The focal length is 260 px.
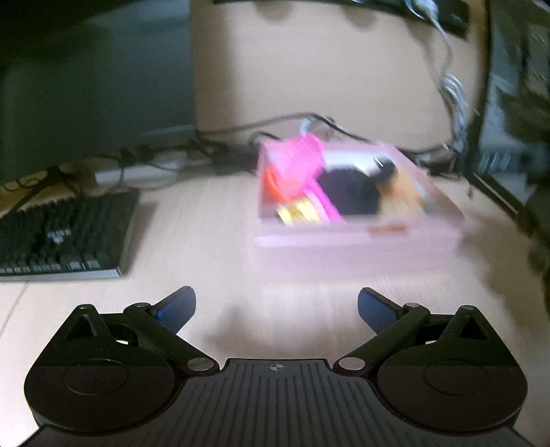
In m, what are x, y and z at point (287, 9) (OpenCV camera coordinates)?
(0.022, -0.360, 0.310)

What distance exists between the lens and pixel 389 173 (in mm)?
228

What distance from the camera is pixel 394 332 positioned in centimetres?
7.5

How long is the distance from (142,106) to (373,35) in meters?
0.39

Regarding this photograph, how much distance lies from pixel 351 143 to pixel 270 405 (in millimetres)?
351

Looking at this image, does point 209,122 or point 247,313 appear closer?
point 247,313

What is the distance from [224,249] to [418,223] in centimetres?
19.1

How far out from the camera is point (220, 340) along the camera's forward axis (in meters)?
0.18

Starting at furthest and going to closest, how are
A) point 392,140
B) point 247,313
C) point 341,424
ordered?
point 392,140, point 247,313, point 341,424

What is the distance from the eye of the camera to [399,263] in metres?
0.22

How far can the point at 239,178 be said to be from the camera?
1.329ft

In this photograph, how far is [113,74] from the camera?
0.25 m

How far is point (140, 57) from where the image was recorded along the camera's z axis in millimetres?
247

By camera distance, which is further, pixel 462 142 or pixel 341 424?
pixel 462 142

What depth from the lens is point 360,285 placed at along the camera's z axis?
222 millimetres

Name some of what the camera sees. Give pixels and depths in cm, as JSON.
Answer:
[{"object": "desk", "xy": [213, 240], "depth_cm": 28.0}, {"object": "pink container", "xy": [357, 248], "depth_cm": 20.1}, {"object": "keyboard", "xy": [65, 234], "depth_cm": 23.8}]

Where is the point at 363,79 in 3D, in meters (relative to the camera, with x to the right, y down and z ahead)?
(0.157, -0.262, 0.381)

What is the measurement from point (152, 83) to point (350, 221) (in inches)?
11.57
